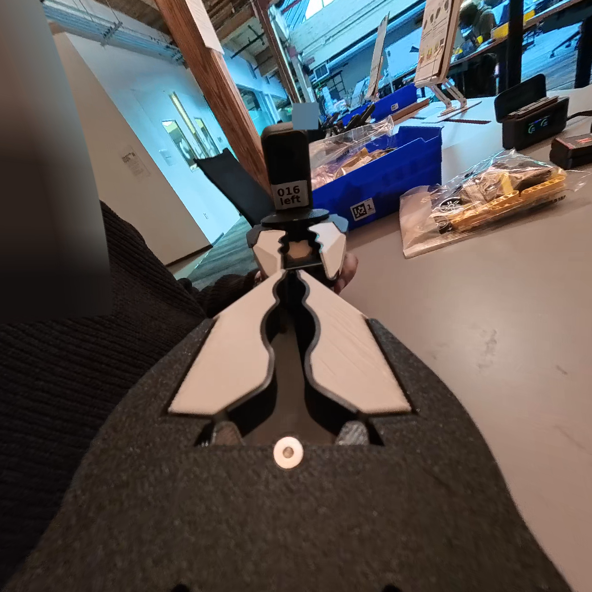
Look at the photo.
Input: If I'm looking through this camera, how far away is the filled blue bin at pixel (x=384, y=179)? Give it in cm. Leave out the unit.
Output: 42.5
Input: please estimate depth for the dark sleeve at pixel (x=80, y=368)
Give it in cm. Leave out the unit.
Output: 17.7
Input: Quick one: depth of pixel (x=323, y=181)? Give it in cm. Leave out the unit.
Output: 57.6
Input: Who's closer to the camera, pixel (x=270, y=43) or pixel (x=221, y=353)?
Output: pixel (x=221, y=353)
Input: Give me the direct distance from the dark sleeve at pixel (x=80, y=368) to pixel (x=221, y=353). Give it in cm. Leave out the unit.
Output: 16.4
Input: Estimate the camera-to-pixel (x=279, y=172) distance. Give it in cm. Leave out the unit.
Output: 25.3
